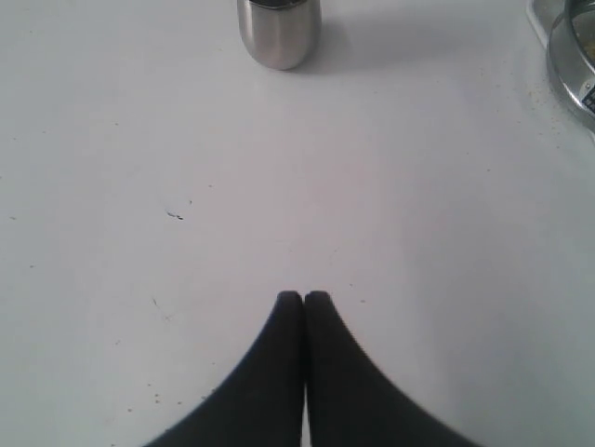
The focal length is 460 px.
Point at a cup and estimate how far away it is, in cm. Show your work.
Position in the image: (280, 31)
Edge pixels: (241, 35), (319, 35)
Span in the image = 319 - 241 = 78 px
Actual span ≈ 7.0 cm
Distance from the camera = focal length × actual span / span in the image = 460 × 7.0 / 78 = 41.3 cm
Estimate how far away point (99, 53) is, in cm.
44.8
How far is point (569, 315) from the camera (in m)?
0.32
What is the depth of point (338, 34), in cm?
45.4
